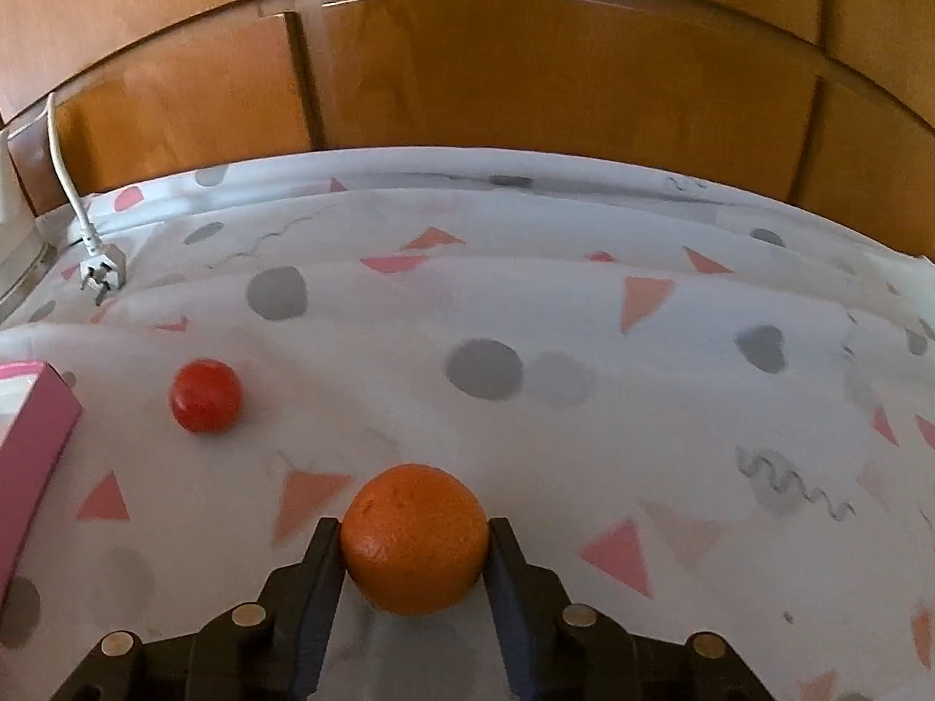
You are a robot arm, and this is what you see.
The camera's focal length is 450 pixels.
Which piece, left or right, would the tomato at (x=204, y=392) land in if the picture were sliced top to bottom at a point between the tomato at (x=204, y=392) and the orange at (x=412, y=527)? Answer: Left
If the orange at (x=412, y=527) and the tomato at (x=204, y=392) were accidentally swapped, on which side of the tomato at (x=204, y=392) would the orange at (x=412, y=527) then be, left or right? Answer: Left
